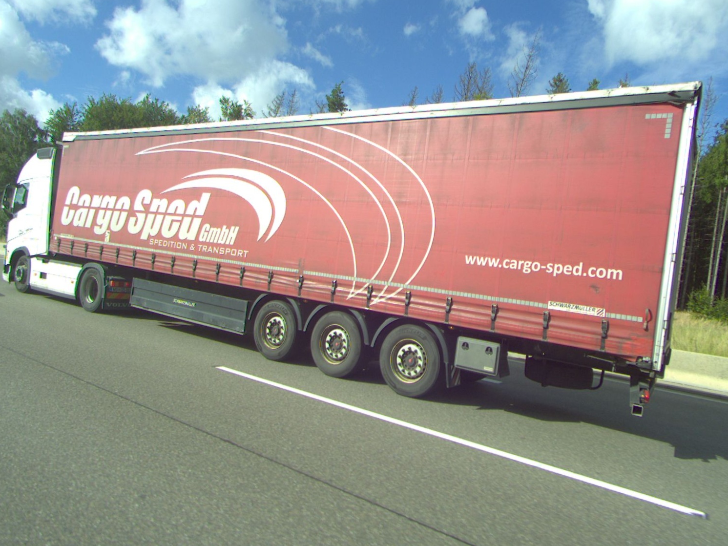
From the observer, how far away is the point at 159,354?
24.8 feet

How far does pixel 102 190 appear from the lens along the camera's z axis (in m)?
11.4

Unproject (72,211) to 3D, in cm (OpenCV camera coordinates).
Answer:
(-732, -148, 1271)

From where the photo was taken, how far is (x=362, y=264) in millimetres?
7152

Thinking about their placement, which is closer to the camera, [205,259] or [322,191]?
[322,191]

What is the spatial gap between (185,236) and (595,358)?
24.7 ft

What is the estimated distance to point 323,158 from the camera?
25.5ft

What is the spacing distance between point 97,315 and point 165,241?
2710 mm

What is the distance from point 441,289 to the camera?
6361 mm

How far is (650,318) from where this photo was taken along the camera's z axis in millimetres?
4951

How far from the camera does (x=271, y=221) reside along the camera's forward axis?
27.4 ft

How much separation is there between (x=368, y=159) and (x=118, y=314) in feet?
22.5

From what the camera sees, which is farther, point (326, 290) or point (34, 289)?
point (34, 289)

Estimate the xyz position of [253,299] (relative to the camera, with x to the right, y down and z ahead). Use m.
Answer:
(-2.07, 0.49, 9.23)

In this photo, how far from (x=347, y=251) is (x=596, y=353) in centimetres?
371

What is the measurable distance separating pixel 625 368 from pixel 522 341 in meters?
1.23

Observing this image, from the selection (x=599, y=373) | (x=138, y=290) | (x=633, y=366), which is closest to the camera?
(x=633, y=366)

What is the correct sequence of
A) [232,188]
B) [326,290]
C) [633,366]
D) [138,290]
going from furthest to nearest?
[138,290], [232,188], [326,290], [633,366]

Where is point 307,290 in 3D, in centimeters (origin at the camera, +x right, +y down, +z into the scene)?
(-89, 27, 772)

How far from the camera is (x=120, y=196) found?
1095 centimetres

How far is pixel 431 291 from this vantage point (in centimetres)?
639

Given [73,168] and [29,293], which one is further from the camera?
[29,293]

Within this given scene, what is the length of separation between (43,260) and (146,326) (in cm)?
485
